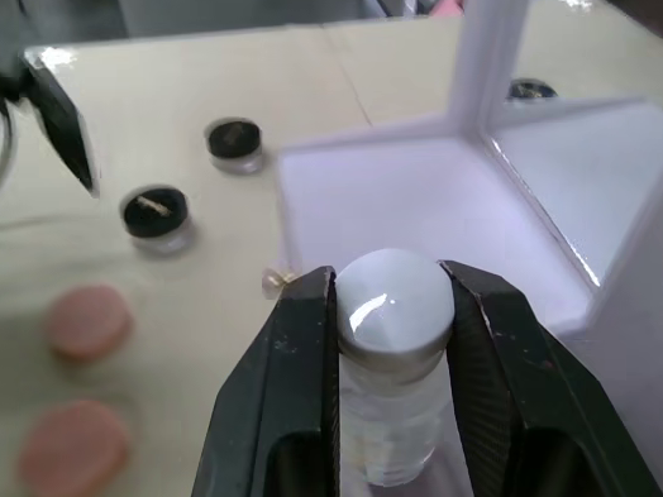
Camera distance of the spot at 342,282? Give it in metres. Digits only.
0.091
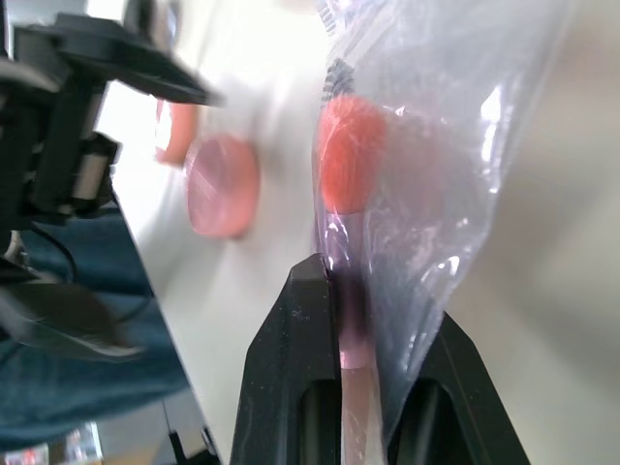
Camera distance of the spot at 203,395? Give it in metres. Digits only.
0.231
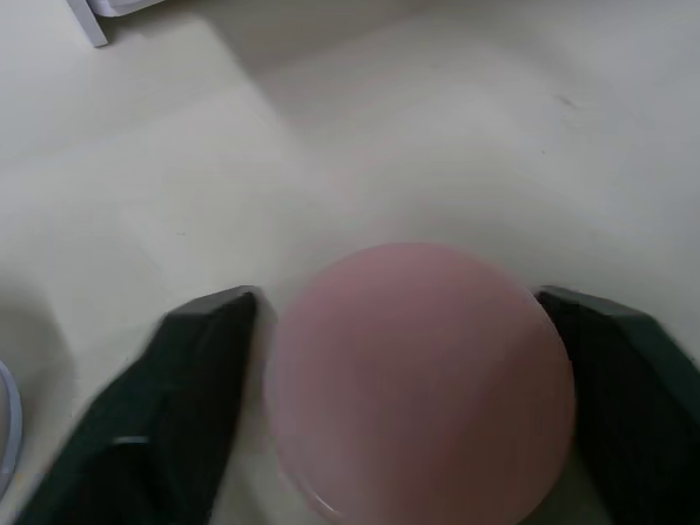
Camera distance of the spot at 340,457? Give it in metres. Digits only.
0.070
